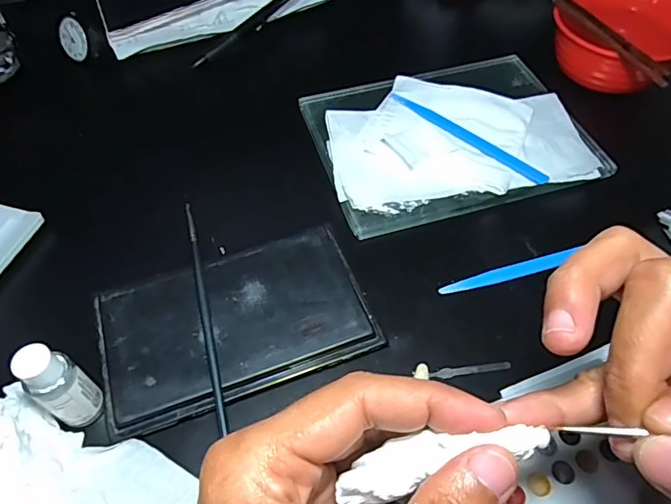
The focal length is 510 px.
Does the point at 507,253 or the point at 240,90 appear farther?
the point at 240,90

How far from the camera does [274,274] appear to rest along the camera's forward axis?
308 mm

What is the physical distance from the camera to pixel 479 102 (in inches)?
15.35

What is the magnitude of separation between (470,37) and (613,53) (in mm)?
229

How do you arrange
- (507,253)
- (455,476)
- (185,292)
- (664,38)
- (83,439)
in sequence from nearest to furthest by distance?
1. (455,476)
2. (83,439)
3. (185,292)
4. (507,253)
5. (664,38)

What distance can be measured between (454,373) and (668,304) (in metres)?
0.150

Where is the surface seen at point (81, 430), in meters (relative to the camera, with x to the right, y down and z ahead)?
(-0.134, 0.094, 0.267)

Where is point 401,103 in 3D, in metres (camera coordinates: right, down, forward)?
(0.052, -0.117, 0.398)

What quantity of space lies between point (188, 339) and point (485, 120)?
0.264 metres

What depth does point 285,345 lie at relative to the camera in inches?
11.07

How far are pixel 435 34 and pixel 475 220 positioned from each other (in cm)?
33.0

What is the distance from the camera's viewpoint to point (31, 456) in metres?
0.238

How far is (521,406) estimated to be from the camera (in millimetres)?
168

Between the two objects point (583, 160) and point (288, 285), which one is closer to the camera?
point (288, 285)

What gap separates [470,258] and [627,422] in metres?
0.191

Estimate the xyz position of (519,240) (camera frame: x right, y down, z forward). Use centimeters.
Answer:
(12.5, -0.8, 34.2)

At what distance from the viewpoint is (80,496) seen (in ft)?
0.774

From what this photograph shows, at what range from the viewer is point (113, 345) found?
28.1 centimetres

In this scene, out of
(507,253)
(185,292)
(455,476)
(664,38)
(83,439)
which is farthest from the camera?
(664,38)

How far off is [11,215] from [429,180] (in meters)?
0.286

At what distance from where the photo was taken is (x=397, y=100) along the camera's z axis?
0.401 meters

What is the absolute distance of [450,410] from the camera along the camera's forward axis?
0.509 feet

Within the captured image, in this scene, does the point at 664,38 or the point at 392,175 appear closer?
the point at 392,175
